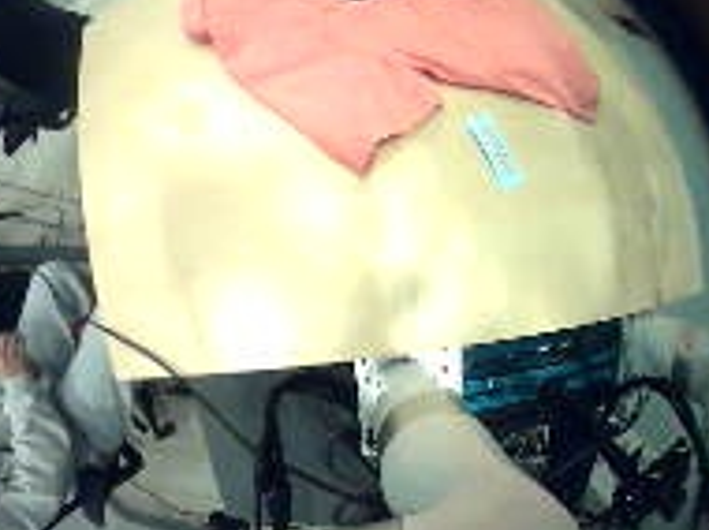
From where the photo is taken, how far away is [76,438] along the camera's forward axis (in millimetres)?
353

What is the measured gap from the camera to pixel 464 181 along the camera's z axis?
0.329 metres

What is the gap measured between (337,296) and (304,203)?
0.112 m

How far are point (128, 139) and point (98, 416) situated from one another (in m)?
0.627

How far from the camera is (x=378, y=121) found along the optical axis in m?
0.304

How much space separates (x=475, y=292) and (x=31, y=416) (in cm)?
82.7

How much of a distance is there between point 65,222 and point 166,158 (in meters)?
1.513

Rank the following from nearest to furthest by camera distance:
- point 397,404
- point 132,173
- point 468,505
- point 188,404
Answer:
point 468,505, point 397,404, point 132,173, point 188,404

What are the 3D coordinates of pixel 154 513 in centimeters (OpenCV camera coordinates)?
(-110.7, 151.4, 94.8)

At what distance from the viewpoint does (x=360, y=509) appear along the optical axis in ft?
1.530

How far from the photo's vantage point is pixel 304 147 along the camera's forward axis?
12.71 inches

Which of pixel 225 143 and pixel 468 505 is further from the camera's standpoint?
pixel 225 143

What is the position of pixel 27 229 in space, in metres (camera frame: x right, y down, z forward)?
(-2.004, -0.404, 1.008)

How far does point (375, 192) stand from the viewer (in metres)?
0.324

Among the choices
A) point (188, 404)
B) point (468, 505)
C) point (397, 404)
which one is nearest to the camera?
point (468, 505)

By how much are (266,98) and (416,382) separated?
0.350 metres

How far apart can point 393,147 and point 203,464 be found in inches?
60.90

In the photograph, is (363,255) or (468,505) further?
(363,255)

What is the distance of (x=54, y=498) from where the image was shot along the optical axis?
0.187 m

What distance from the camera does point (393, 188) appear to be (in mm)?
325

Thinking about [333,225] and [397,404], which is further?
[333,225]

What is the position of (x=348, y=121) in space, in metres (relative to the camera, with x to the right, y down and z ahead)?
(0.002, -0.156, 0.303)

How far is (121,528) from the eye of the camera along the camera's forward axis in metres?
0.782
